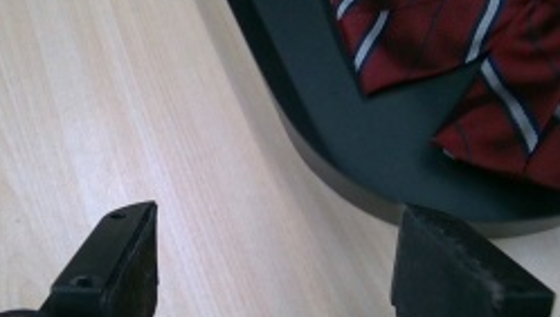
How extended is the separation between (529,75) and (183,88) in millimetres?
135

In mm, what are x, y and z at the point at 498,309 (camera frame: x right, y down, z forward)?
(30, 21, 70)

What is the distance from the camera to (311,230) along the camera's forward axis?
19.0 centimetres

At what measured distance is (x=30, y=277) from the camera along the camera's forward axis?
0.643 feet

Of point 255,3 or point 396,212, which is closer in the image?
point 396,212

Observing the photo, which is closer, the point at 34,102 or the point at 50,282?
the point at 50,282

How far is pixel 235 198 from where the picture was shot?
19.8cm

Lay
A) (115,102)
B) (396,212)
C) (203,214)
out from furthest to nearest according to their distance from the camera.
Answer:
1. (115,102)
2. (203,214)
3. (396,212)

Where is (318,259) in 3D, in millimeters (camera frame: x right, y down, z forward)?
(14, 39, 186)

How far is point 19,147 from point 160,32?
0.281 feet

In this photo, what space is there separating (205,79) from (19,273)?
118 millimetres

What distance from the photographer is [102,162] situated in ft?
0.692

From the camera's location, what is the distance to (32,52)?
0.237 meters

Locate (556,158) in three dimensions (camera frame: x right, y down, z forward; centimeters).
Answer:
(8.8, 0.1, 16.6)

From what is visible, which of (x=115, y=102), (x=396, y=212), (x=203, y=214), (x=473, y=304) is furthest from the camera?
(x=115, y=102)

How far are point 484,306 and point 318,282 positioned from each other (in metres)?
0.115

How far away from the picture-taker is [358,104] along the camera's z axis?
0.203m

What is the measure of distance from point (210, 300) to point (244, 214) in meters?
0.036

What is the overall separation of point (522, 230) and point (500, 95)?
0.160 feet

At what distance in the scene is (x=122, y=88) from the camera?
0.223m

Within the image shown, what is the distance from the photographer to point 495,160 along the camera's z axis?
175mm

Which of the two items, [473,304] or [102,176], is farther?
[102,176]

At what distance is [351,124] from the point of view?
201 millimetres
